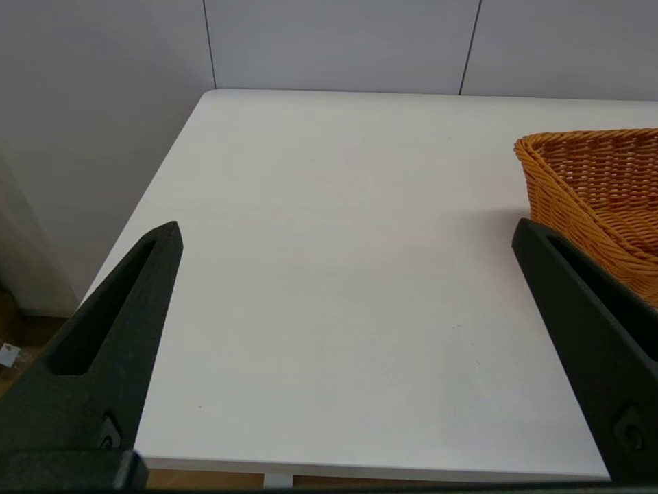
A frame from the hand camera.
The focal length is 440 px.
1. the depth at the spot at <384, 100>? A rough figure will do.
approx. 72 cm
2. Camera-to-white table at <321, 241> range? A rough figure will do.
approx. 44 cm
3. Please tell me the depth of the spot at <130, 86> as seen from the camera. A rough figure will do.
approx. 73 cm
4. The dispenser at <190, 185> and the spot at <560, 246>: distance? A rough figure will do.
not in view
